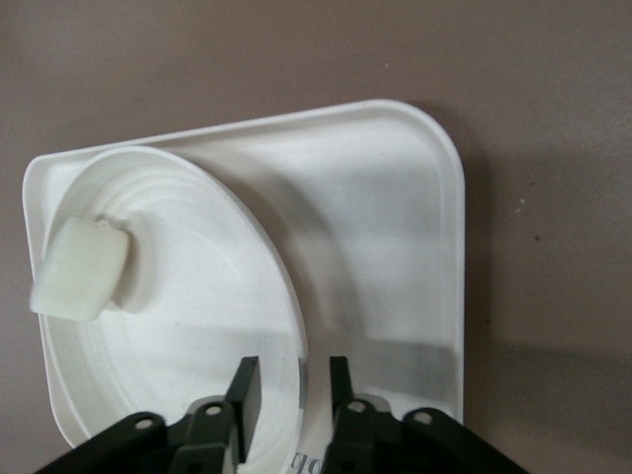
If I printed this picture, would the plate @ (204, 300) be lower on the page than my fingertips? No
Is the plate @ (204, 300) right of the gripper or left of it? Left
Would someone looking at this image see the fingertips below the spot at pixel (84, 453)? No
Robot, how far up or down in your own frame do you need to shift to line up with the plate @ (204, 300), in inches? 0.9 in up
